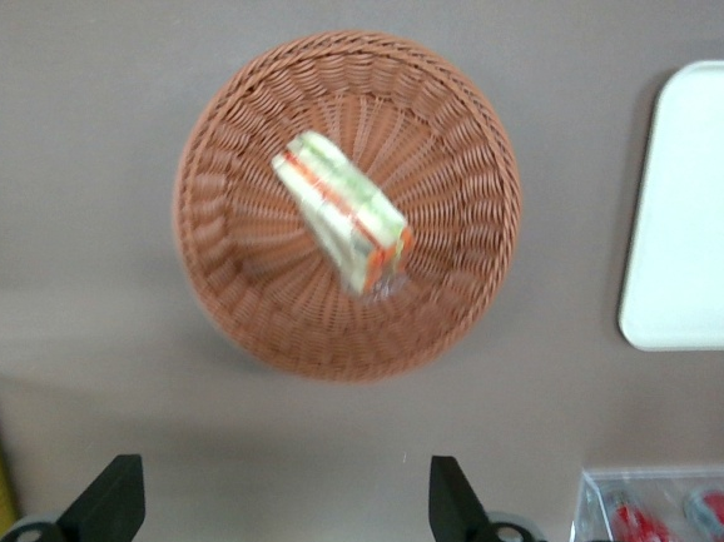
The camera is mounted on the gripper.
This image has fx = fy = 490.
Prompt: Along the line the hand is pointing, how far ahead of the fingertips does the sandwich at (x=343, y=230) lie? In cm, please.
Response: 20.0 cm

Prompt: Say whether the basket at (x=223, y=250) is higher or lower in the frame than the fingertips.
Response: Higher

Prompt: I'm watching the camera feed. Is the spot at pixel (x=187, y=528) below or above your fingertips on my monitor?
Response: Below

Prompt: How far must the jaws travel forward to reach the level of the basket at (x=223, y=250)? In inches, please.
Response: 11.8 in

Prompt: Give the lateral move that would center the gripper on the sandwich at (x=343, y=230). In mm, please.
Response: Right: 26 mm

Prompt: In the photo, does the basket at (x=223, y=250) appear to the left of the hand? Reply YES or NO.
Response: YES

